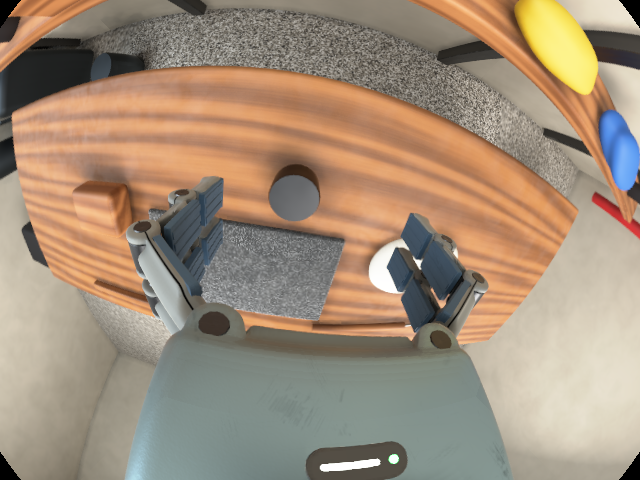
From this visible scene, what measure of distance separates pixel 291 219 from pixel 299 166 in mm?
75

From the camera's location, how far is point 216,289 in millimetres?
433

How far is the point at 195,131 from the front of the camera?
28.0 cm

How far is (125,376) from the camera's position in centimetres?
194.3

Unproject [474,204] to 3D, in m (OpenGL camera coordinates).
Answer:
(0.291, 0.067, -0.365)

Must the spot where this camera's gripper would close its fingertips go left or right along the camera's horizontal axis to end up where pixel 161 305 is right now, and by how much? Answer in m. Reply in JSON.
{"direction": "left", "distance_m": 0.064}

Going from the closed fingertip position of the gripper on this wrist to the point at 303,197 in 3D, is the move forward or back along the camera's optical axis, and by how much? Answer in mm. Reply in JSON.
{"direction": "forward", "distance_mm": 148}

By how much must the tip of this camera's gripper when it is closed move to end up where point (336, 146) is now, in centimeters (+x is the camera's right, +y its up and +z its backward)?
(2.7, 12.4, -16.0)

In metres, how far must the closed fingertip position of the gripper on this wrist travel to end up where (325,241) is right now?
0.23

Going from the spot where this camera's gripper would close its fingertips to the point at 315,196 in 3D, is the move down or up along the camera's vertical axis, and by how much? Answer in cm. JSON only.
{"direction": "up", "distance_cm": 4.8}

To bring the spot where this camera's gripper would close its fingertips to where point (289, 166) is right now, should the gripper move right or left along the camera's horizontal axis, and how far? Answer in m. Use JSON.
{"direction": "left", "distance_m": 0.039}

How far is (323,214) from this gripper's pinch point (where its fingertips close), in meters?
0.22

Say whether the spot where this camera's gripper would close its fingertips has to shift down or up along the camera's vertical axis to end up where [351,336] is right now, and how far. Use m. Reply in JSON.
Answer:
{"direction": "down", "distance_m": 0.035}

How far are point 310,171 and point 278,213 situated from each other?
2.92 inches

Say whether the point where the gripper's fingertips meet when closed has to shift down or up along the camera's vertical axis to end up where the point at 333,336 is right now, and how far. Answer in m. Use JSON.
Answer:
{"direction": "down", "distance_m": 0.034}

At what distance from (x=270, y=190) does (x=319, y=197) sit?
0.07 meters

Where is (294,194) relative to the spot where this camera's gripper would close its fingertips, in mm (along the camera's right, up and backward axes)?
(-29, 50, -145)

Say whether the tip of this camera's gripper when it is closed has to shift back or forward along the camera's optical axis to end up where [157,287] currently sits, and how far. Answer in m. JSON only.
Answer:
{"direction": "back", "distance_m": 0.089}

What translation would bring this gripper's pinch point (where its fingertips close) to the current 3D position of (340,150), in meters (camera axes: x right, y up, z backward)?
(0.033, 0.119, -0.163)

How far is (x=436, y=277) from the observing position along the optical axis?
4.30 inches
